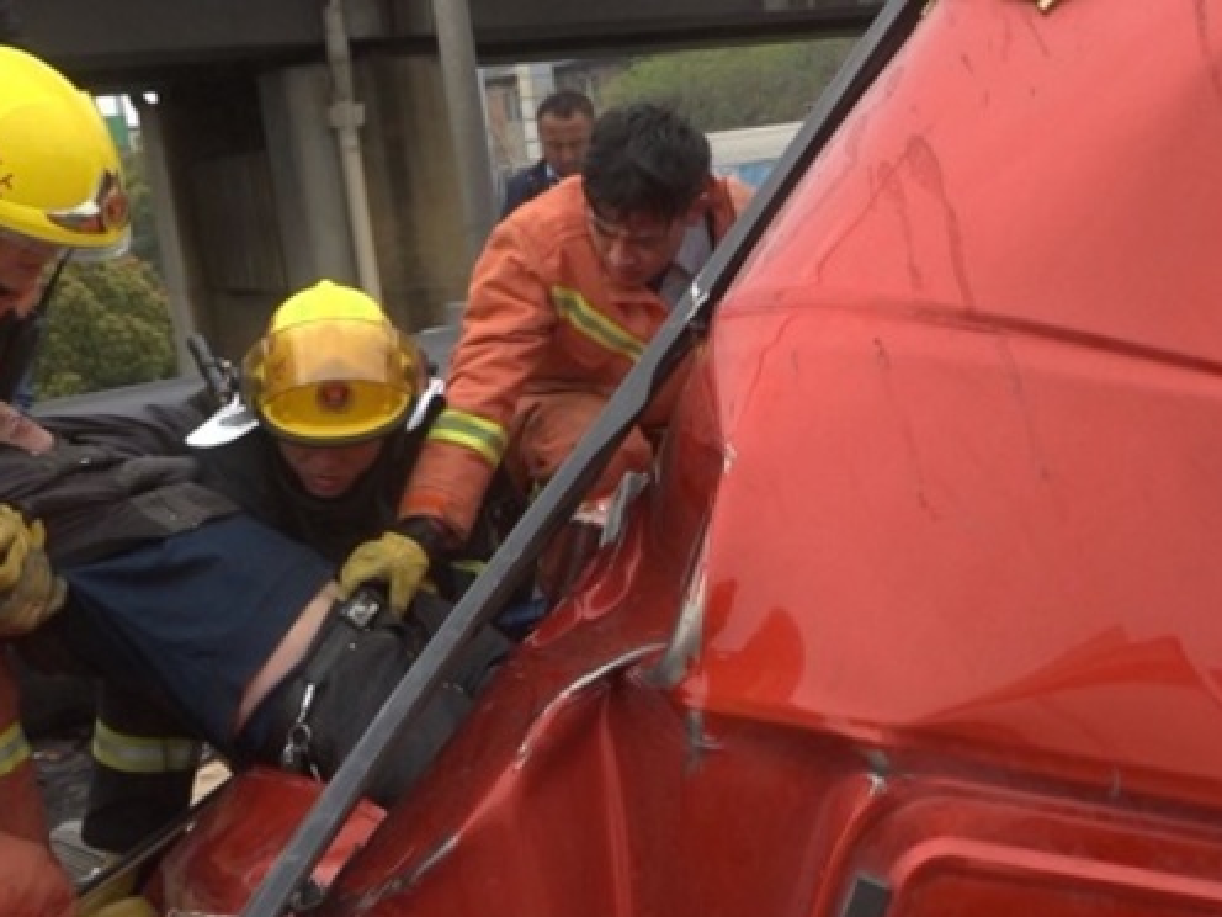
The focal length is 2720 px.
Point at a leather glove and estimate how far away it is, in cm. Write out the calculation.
Position in the image: (392, 563)
Endpoints: (343, 595), (439, 531)
Size in the image = √((439 - 343)² + (595 - 531)²) = 115 px
Real size ≈ 14.2 cm
Depth = focal length · real size / size in the image = 2720 · 14.2 / 115 = 335.9 cm
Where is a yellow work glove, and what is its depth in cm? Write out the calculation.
Position in the image: (8, 580)
Endpoints: (1, 637), (18, 511)
Size in the image = √((18 - 1)² + (637 - 511)²) = 127 px
Real size ≈ 14.7 cm
Depth = focal length · real size / size in the image = 2720 · 14.7 / 127 = 314.8 cm
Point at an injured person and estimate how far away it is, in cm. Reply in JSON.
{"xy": [193, 592], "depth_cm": 317.2}
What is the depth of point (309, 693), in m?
3.13
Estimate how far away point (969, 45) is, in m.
2.56
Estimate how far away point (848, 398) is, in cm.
244.4
